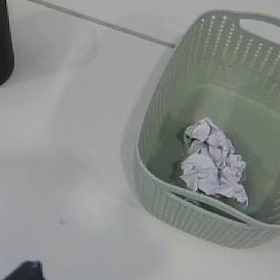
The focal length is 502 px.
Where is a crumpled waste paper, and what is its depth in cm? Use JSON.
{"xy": [214, 159], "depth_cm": 45.7}
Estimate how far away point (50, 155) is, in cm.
47.7
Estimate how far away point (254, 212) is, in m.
0.48
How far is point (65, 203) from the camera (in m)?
0.46
